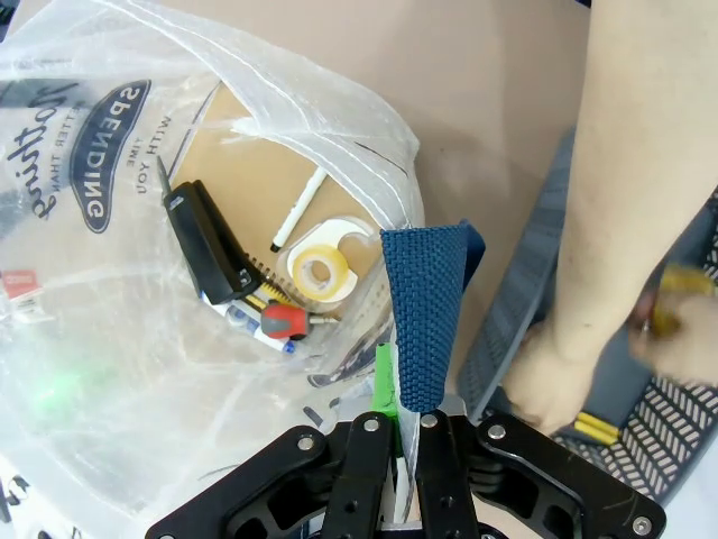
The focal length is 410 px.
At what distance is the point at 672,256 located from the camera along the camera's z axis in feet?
1.049

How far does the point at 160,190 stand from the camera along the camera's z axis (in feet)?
1.180

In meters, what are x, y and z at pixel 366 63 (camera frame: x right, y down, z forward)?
(0.006, -0.195, 0.338)

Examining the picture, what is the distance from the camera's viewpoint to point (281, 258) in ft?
1.231

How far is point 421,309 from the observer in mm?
109

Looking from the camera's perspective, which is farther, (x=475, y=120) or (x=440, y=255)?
(x=475, y=120)

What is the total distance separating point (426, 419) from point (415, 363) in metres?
0.016

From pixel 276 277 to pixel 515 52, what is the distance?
1.017 feet

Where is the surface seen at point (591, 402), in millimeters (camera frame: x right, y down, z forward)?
(235, 127, 354)

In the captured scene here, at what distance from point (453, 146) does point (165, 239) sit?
0.284 m

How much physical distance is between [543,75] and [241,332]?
1.218 feet

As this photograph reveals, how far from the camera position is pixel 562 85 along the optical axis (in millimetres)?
316

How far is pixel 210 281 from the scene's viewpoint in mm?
332

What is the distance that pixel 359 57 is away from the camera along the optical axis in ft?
1.107

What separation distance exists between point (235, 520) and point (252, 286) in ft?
0.921

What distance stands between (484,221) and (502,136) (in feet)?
0.261

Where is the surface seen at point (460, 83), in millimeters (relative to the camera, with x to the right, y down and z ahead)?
(90, -173, 330)

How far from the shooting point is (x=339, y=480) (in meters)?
0.087

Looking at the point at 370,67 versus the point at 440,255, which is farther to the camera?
the point at 370,67

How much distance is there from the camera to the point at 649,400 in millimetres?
330
